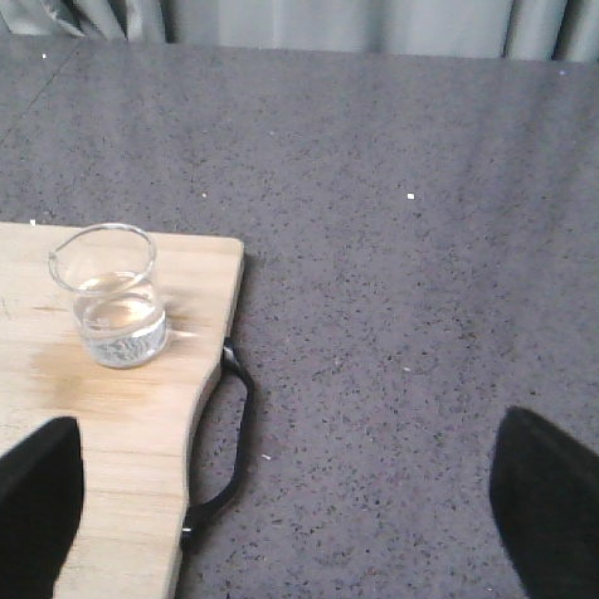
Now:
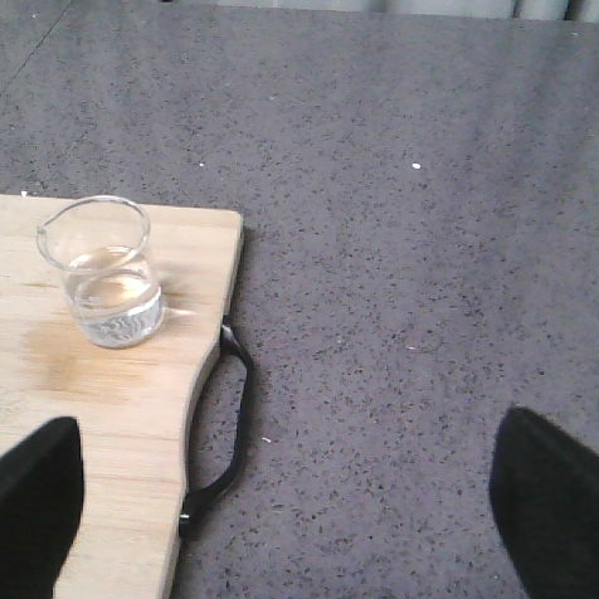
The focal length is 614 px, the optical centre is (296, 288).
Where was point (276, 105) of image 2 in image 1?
[276, 139]
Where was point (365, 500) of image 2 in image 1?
[362, 515]
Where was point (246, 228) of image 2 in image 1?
[246, 255]
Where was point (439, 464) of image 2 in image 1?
[434, 481]
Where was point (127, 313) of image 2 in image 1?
[133, 335]
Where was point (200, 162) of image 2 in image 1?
[203, 193]
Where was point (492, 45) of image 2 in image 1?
[483, 84]
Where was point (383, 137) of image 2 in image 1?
[378, 169]
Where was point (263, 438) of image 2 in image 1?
[263, 455]
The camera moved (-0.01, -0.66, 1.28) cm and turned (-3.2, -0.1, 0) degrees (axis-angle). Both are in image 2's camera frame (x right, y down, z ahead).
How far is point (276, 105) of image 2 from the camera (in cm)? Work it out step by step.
Same point in image 1: (276, 139)
Lens distortion: small
Without the rotation = (276, 139) rotated by (3.2, 0.1, 0) degrees = (277, 102)
Shift in y = 102 - 105 = -3 px, too small to triangulate
Depth ≈ 49.5 cm
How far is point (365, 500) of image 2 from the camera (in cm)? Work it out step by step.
Same point in image 1: (362, 515)
Lens distortion: small
Without the rotation = (362, 515) rotated by (3.2, 0.1, 0) degrees = (362, 477)
Shift in y = 477 - 500 = -23 px
Pixels from centre = 477 - 288 = 189 px
Depth = (focal length × move down - pixels from centre × move ahead) / shift = (614 × (-0.66) - 189 × 1.28) / (-23) = (-405.24 - 241.92) / (-23) = -647.16 / (-23) = 28.1 cm
